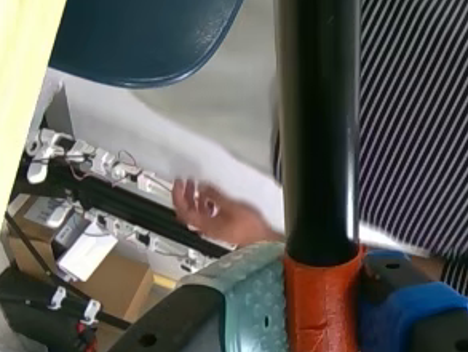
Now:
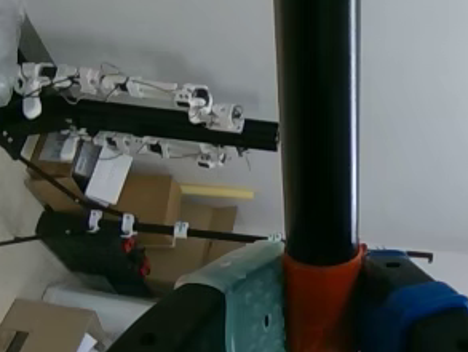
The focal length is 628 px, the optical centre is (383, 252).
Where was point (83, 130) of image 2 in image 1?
[78, 203]
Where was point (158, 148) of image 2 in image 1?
[147, 239]
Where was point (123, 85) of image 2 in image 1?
[134, 177]
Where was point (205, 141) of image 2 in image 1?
[194, 247]
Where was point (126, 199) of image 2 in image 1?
[97, 278]
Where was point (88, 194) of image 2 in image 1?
[61, 264]
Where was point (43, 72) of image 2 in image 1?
[60, 142]
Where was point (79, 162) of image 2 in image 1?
[62, 230]
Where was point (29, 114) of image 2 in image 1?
[32, 178]
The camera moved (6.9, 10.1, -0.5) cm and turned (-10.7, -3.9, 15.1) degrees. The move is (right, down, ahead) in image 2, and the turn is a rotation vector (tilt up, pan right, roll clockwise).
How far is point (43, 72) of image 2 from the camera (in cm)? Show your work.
Same point in image 1: (60, 142)
Lens distortion: too large to triangulate
Depth ≈ 158.3 cm
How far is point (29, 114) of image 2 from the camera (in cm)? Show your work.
Same point in image 1: (32, 178)
Lens distortion: too large to triangulate
Depth ≈ 154.4 cm
